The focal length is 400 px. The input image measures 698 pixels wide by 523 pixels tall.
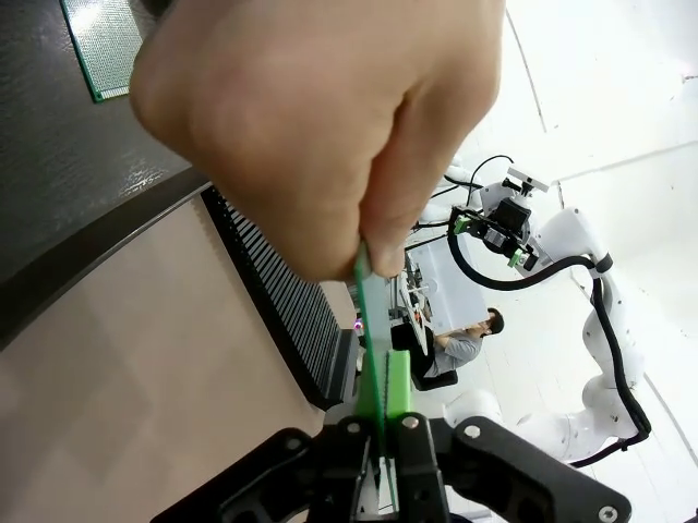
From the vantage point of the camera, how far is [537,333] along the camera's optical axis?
3.844m

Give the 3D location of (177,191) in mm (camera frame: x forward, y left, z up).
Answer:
(373, 175, 78)

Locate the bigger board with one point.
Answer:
[371, 328]

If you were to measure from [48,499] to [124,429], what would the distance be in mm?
85

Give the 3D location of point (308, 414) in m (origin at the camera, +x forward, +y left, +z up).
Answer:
(0.522, 0.057, -0.205)

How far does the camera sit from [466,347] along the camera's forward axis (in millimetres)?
3045

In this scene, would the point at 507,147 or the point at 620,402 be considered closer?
the point at 620,402

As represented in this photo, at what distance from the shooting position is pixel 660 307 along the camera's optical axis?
10.827 ft

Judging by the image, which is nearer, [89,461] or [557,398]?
[89,461]

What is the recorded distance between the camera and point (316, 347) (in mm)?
569

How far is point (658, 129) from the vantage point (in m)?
3.359

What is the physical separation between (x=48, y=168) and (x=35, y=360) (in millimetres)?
135

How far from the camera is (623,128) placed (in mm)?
3475

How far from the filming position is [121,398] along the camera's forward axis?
0.238m

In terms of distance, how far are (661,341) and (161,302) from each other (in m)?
4.280

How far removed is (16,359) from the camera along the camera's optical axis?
0.542 ft

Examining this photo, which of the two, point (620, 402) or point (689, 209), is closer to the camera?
point (620, 402)

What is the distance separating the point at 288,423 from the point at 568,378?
3659 millimetres
